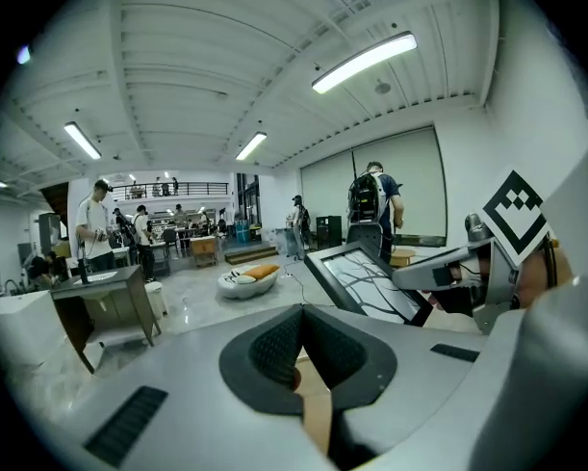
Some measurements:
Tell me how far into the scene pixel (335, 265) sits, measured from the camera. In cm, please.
Roughly 18.6 centimetres.
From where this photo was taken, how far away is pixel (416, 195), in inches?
The camera is 83.8 inches from pixel (416, 195).
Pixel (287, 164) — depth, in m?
Maybe 4.230 metres.
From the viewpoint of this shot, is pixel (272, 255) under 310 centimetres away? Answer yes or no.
No
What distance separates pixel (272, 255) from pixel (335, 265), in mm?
Around 4215 millimetres, point to point.
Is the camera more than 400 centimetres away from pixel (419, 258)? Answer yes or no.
No
